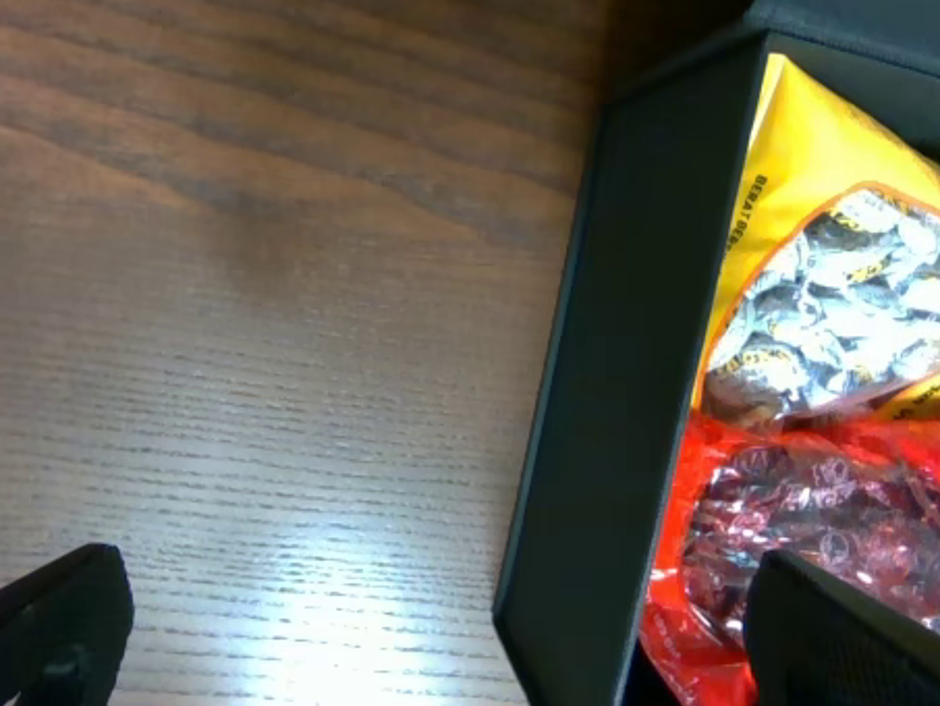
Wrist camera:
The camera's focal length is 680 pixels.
Question: Should the TCP slide left or right to align with the yellow packet at pixel (x=905, y=281)?
Options: left | right
Answer: right

Question: Teleop check — nudging the hand 4 centimetres forward, would it still be short of the yellow packet at pixel (x=905, y=281)?
Options: Yes | No
Answer: Yes

Question: tell me up or down in the wrist image to point at the yellow packet at pixel (x=905, y=281)
Options: up | down
Answer: up

